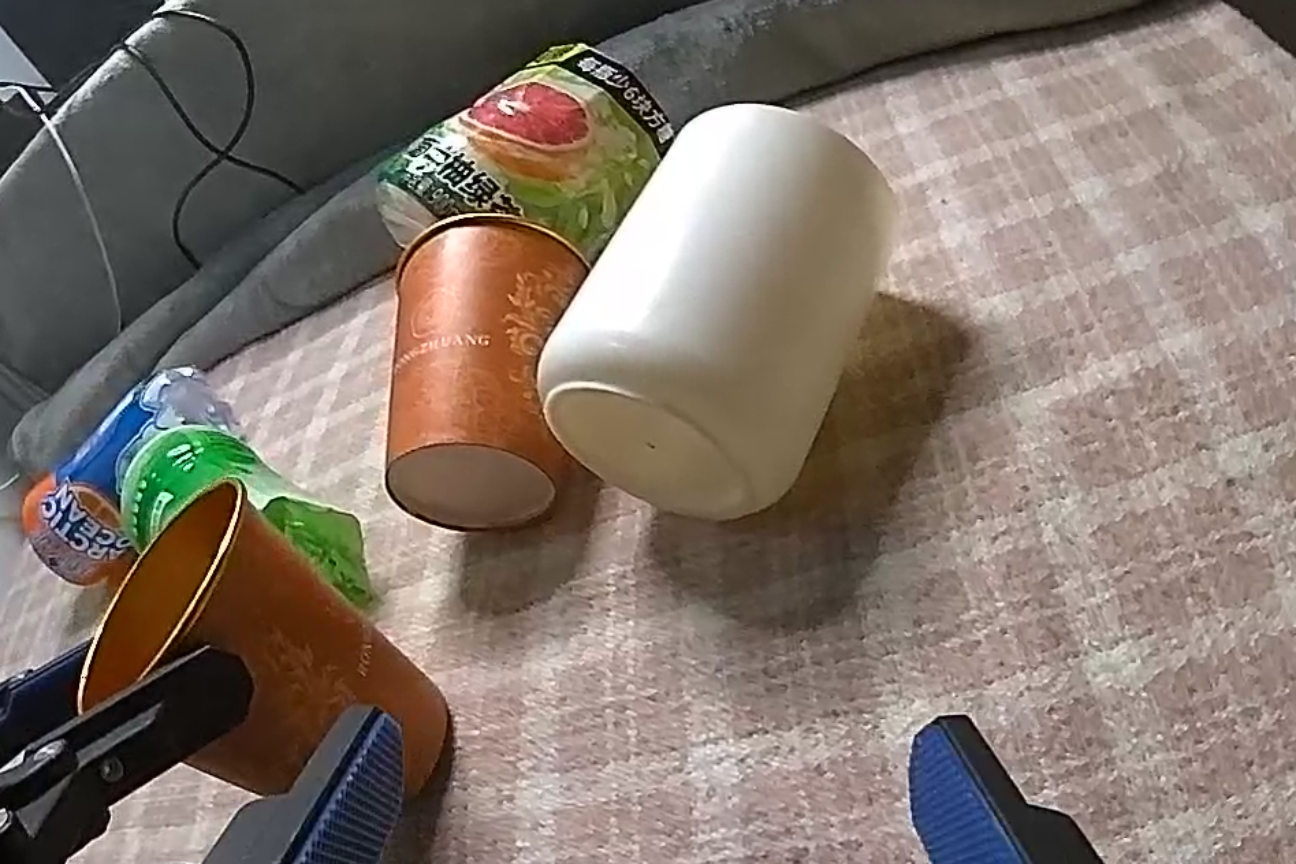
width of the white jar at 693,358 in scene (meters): 0.066
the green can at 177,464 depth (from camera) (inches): 11.3
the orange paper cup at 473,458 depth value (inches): 9.2
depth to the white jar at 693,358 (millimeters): 181
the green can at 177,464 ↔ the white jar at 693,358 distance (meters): 0.219
